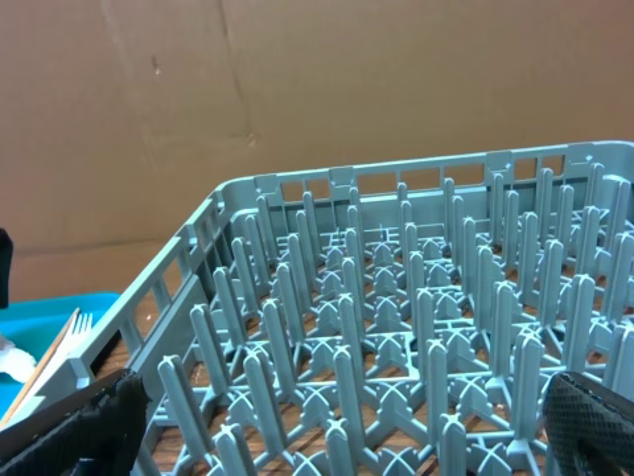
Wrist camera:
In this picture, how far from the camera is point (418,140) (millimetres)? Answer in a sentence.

Point (418,140) has a depth from the camera of 571 millimeters.

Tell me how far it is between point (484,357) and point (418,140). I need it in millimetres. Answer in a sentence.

Measured point to point, point (484,357) and point (418,140) are 324 millimeters apart.

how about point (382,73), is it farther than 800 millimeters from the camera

No

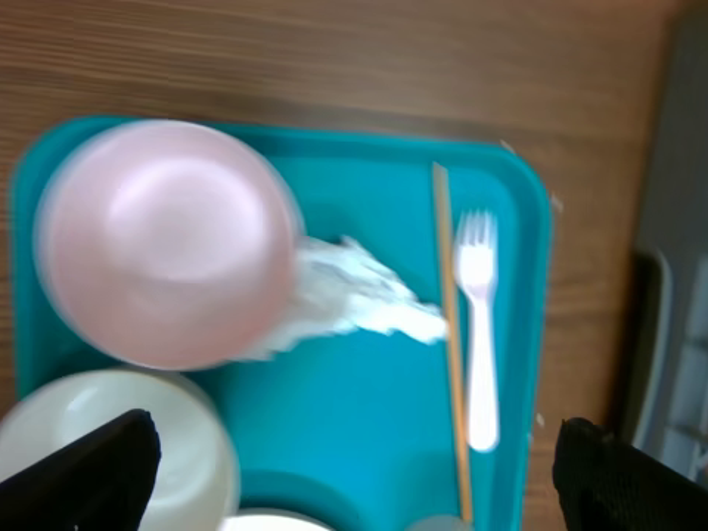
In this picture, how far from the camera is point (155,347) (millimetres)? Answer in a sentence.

Point (155,347) has a depth from the camera of 246 millimeters.

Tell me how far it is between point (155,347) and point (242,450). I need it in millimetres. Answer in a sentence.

Measured point to point, point (155,347) and point (242,450) are 96 millimeters apart.

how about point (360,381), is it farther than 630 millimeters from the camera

No

